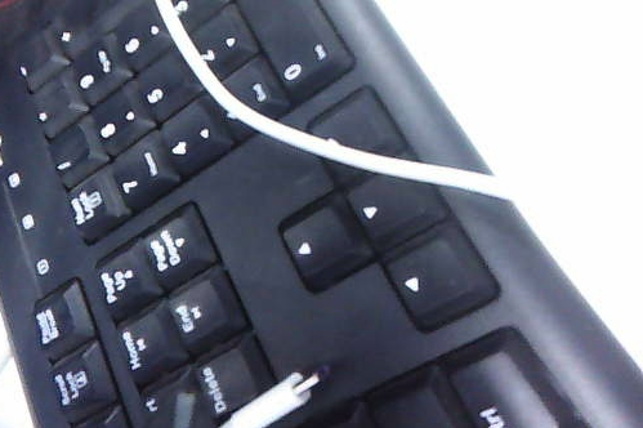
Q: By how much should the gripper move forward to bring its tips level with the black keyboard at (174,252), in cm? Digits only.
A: 6.5
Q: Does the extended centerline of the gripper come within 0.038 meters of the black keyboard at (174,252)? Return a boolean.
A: True
